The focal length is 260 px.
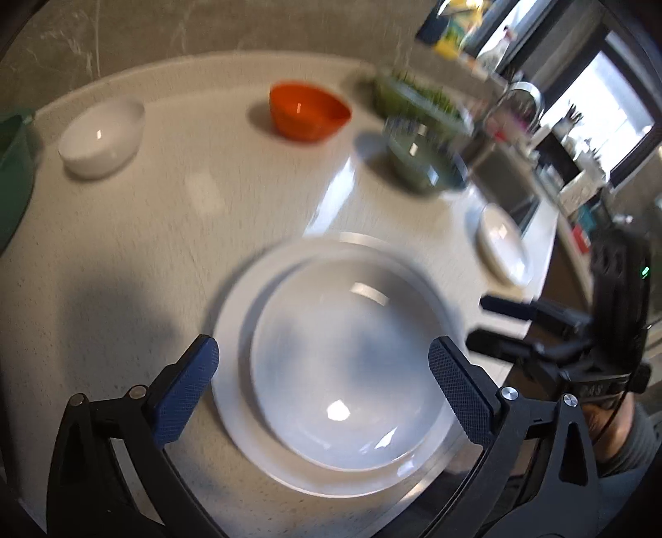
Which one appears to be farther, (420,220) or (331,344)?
(420,220)

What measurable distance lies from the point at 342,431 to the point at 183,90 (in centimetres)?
43.0

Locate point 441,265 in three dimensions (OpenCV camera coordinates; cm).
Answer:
(14.8, -0.8, 30.4)

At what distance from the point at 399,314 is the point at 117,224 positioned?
275 mm

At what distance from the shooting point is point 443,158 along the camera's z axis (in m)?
0.376

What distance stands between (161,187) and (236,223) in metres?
0.091

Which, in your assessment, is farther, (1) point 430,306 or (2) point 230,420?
(1) point 430,306

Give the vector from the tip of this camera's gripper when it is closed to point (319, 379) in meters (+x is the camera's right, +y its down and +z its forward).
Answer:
(-0.004, 0.045, 0.047)

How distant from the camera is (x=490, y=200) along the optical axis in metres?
1.031

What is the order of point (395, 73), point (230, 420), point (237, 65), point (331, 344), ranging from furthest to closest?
point (395, 73) > point (237, 65) > point (331, 344) > point (230, 420)

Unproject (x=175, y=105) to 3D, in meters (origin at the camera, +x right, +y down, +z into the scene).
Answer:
(-0.204, -0.225, 0.253)

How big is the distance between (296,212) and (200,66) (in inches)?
10.06

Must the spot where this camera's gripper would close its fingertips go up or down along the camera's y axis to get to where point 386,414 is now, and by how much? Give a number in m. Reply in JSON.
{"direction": "down", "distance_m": 0.081}

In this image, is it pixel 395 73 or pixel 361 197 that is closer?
pixel 361 197

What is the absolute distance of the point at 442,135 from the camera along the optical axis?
0.379m

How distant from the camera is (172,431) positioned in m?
0.062

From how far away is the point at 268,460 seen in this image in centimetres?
13.2

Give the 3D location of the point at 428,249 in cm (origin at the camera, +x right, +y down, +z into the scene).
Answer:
(13.1, -2.7, 30.6)

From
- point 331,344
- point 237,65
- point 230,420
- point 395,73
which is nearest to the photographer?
point 230,420

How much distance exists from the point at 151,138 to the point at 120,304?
0.201 meters

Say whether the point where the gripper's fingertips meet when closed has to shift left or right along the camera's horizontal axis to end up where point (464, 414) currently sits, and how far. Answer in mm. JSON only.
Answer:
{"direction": "right", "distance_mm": 51}

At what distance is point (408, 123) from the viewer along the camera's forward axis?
370 millimetres

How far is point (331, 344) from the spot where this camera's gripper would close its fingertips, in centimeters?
6.8

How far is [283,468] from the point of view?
132 mm

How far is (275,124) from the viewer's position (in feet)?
0.967

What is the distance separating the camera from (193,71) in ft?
0.763

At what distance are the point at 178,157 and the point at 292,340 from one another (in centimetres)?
22.8
